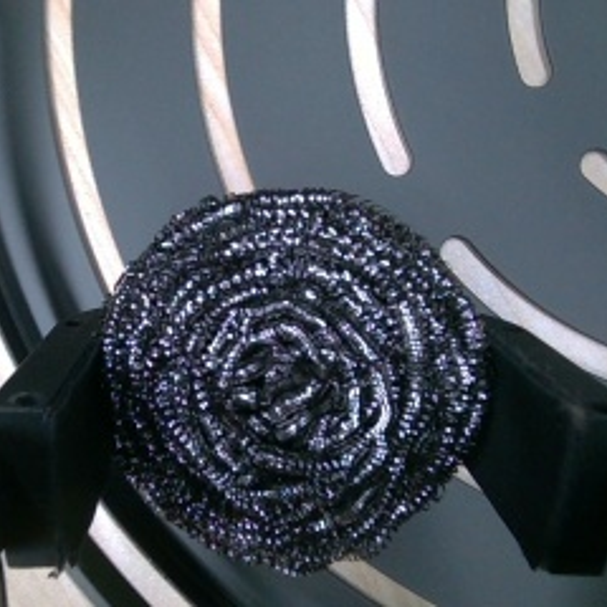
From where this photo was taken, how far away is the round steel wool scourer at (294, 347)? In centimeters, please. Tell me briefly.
In camera coordinates, the round steel wool scourer at (294, 347) has a depth of 7.0 cm.
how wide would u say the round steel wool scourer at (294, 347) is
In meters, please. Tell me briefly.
Width-wise, the round steel wool scourer at (294, 347) comes in at 0.052 m.
